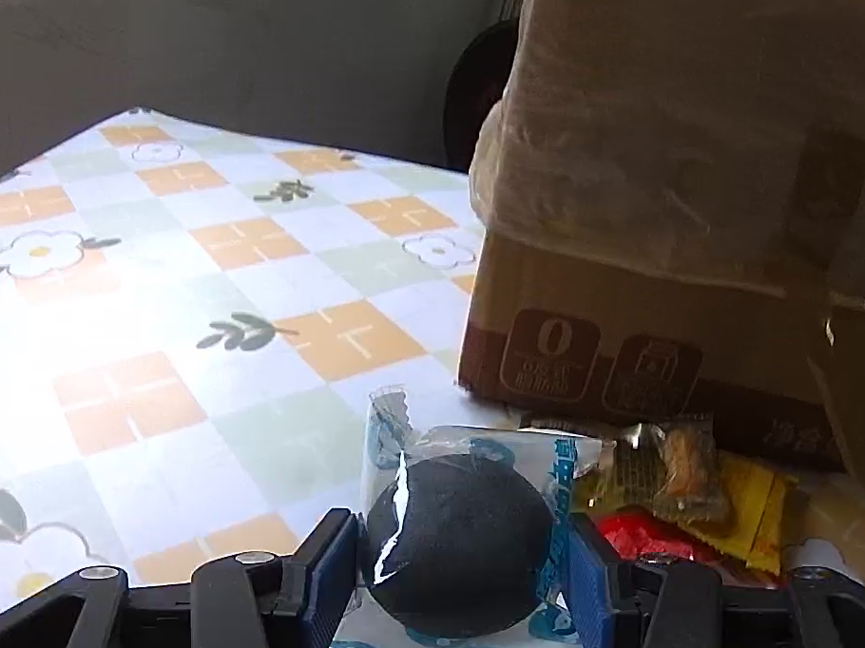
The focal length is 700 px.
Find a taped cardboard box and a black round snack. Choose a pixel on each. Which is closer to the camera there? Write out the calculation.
Taped cardboard box: at (787, 189), depth: about 23.0 cm
Black round snack: at (454, 567), depth: about 12.4 cm
Depths: 12.4 < 23.0
Closer to the camera: black round snack
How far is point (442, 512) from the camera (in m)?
0.129
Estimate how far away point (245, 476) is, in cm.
24.7
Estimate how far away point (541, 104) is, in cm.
23.2
